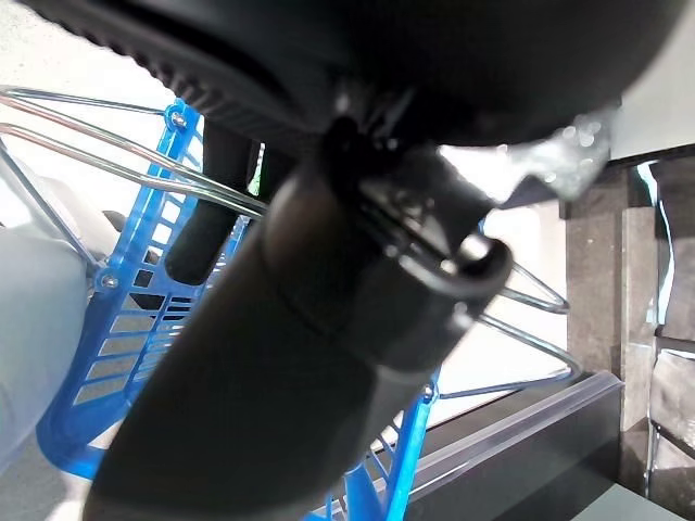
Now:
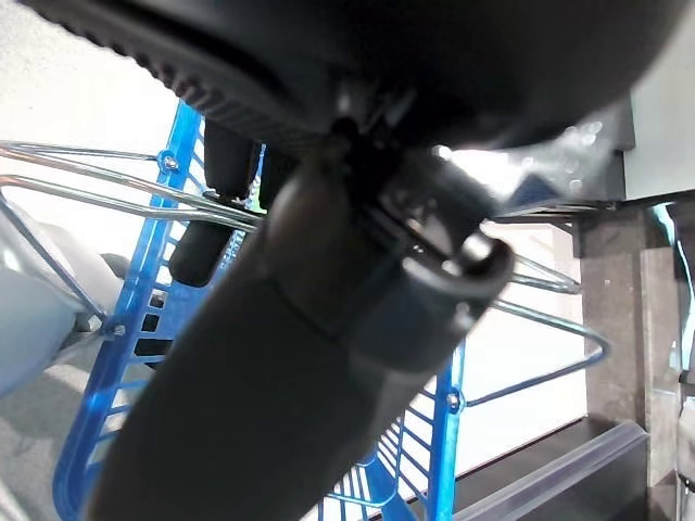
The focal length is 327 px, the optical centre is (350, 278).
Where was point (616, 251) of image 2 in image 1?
[599, 211]
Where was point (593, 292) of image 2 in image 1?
[576, 252]
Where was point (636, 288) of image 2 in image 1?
[617, 246]
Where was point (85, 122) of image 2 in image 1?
[74, 79]
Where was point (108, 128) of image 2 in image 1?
[97, 86]
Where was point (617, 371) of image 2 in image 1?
[596, 326]
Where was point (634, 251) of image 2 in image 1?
[617, 210]
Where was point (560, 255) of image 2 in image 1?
[546, 217]
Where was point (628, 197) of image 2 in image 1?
[612, 156]
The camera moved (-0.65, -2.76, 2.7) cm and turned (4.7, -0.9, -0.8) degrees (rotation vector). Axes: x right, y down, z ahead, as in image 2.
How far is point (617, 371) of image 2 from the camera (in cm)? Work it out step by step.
Same point in image 1: (596, 326)
Lens distortion: small
Without the rotation = (596, 326) rotated by (-4.7, 0.9, 0.8) degrees = (607, 358)
Disparity in y = 358 − 371 = -13 px
Pixels from centre = 358 − 278 = 80 px
Depth = (focal length × move down − pixels from centre × move ahead) / disparity = (327 × (-2.76) − 80 × 2.7) / (-13) = (-902.52 − 216) / (-13) = -1118.52 / (-13) = 86.0 cm
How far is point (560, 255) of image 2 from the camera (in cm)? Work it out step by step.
Same point in image 1: (546, 217)
Lens distortion: small
Without the rotation = (546, 217) rotated by (-4.7, 0.9, 0.8) degrees = (551, 247)
Disparity in x = 551 − 560 = -9 px, too small to triangulate
Depth ≈ 89.6 cm
